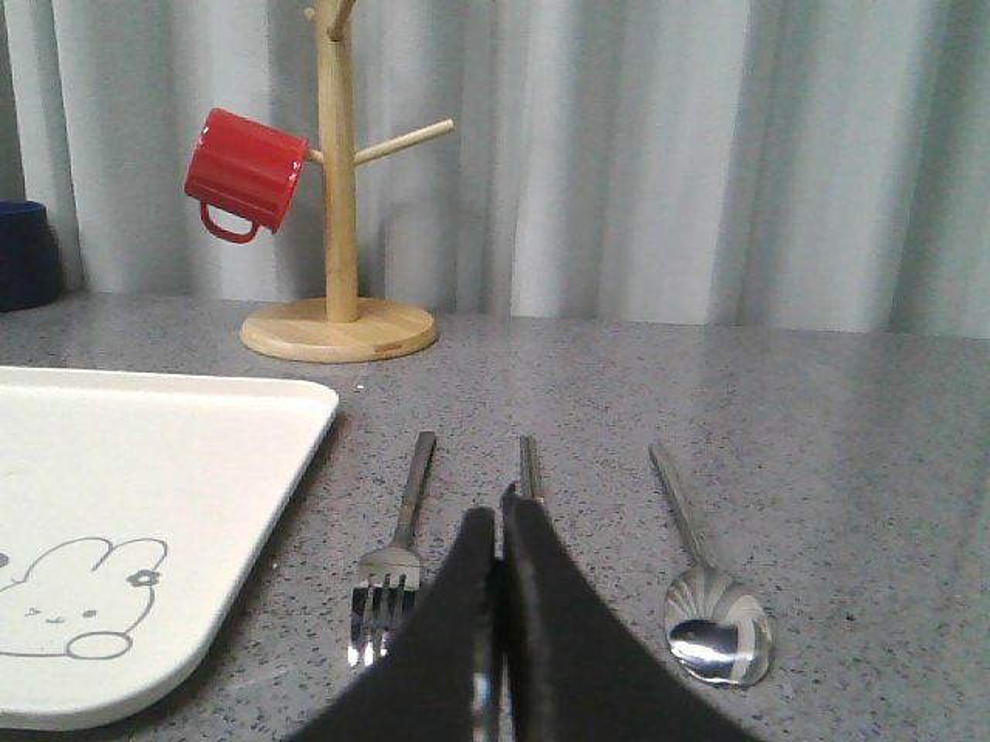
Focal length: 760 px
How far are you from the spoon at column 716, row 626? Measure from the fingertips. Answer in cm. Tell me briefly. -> About 18.7 centimeters straight-line.
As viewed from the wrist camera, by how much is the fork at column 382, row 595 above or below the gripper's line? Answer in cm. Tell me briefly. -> 10.3 centimeters down relative to the gripper axis.
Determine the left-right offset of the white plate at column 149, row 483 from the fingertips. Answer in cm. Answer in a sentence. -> That's 16.4 centimeters to the left.
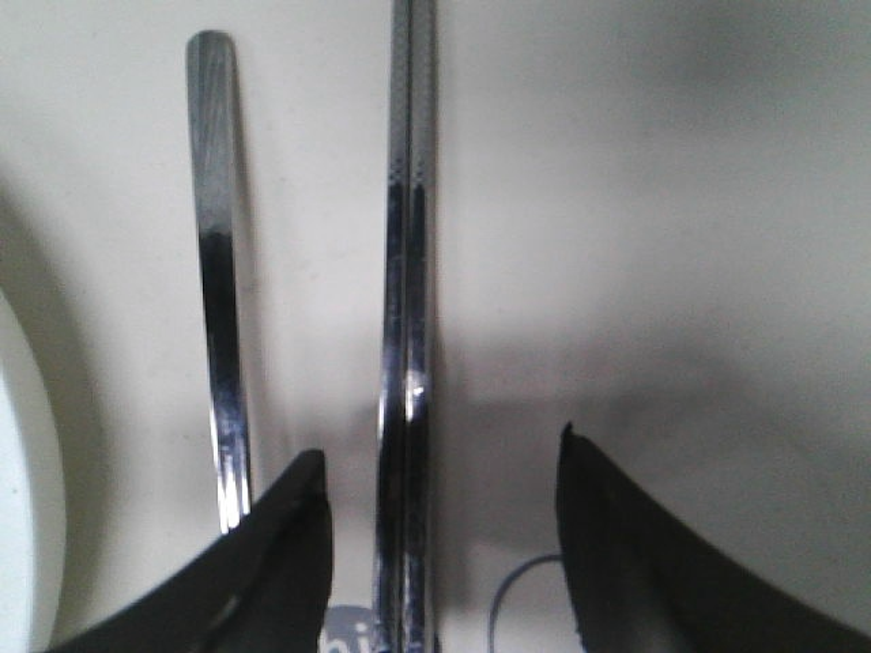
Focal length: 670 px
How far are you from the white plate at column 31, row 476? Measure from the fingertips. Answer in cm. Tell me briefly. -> About 8.0 centimeters straight-line.
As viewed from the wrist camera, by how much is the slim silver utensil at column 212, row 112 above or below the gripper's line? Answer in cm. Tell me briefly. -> 6.1 centimeters up relative to the gripper axis.
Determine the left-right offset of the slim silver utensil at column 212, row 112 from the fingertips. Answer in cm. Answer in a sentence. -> That's 4.8 centimeters to the left.
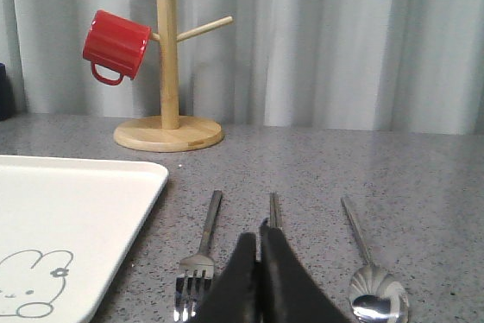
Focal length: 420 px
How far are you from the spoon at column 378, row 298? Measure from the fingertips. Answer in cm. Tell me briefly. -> About 18.8 centimeters straight-line.
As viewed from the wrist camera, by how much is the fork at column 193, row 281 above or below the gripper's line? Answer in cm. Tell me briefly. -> 10.3 centimeters down relative to the gripper axis.
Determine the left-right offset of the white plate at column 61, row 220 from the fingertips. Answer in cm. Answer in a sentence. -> That's 16.4 centimeters to the left.
